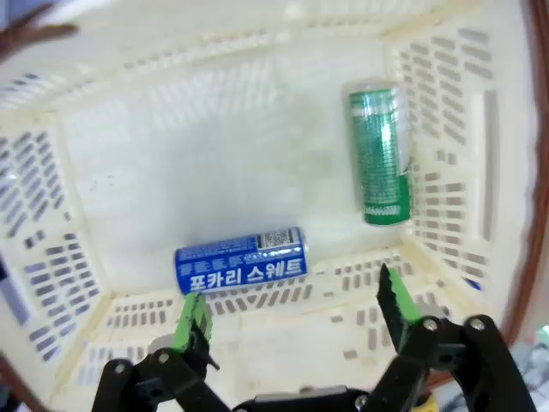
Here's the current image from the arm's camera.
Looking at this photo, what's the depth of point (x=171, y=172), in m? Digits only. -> 0.308
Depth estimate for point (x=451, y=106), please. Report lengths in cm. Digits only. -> 19.8
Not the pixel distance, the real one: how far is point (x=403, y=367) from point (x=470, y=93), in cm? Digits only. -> 18.2
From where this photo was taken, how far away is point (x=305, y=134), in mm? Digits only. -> 303
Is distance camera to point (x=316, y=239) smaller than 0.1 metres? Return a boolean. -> false
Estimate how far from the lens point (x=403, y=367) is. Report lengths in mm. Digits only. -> 78
